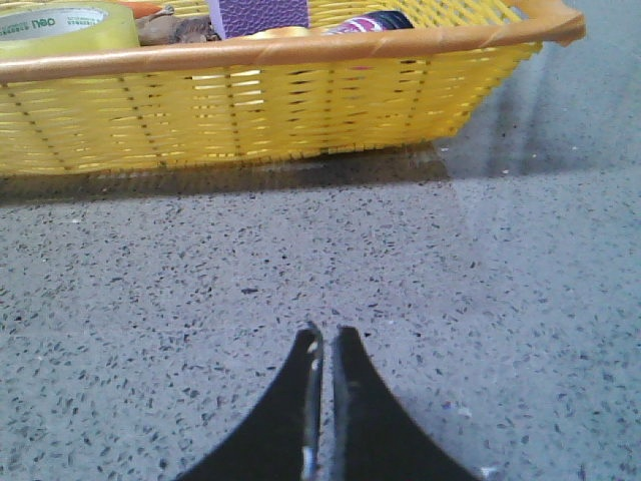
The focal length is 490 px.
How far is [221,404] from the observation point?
0.500 ft

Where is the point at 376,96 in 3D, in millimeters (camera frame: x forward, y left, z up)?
(212, -22, 58)

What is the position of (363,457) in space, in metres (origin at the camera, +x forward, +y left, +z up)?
(0.066, -0.005, -0.031)

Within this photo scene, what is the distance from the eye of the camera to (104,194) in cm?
24.8

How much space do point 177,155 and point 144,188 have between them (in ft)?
0.089

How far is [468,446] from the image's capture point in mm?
140

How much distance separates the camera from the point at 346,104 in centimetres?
21.6

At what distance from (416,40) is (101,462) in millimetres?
174

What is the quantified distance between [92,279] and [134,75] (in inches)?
3.25

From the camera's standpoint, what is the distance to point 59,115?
8.26 inches

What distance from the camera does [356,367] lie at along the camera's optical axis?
0.093 m

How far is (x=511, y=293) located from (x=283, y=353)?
8.8cm

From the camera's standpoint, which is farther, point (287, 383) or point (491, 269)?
point (491, 269)

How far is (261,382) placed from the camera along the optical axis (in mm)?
158

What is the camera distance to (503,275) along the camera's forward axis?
7.62 inches

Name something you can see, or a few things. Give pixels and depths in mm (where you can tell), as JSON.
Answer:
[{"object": "yellow basket", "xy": [259, 101], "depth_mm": 210}, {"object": "tape", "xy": [63, 27]}]

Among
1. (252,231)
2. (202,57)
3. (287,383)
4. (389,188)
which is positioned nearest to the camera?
(287,383)

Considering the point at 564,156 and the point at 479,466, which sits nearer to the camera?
the point at 479,466
